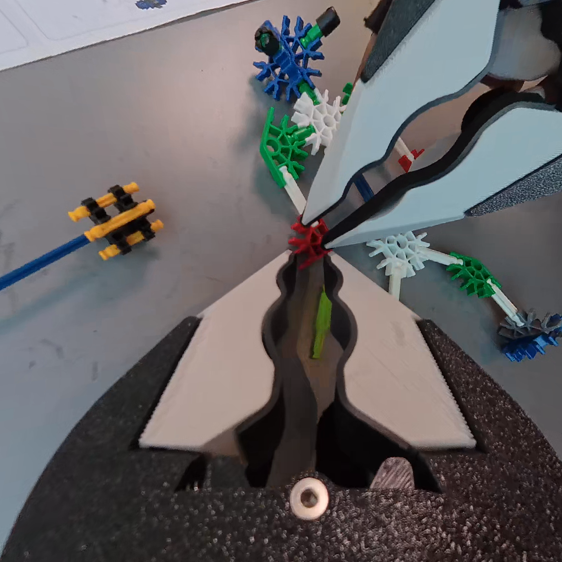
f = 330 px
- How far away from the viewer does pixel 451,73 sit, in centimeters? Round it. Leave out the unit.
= 10
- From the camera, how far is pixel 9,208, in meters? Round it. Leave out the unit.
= 0.14
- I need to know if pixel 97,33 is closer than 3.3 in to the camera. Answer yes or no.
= No
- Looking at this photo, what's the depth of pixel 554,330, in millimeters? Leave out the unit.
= 168
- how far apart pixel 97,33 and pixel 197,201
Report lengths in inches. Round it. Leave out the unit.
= 4
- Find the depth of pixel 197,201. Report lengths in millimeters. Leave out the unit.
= 160
